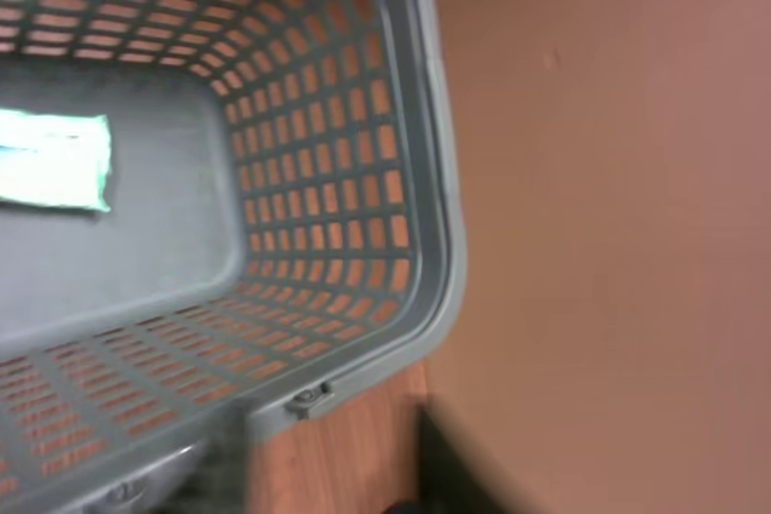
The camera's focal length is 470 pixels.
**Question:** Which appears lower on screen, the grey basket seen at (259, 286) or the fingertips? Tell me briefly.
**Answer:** The fingertips are lower in the image.

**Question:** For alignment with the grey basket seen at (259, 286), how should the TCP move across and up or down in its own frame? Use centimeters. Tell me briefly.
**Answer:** Shift 7.5 centimetres to the left and 15.3 centimetres down.

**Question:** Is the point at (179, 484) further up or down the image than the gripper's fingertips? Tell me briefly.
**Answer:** The point at (179, 484) is further down in the image.

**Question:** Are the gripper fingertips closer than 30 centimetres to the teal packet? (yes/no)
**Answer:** no

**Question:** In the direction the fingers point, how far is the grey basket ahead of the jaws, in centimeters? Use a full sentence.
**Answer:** Ignoring sideways offset, the grey basket is ahead of the fingertips along the gripper's pointing direction by 32.7 centimetres.

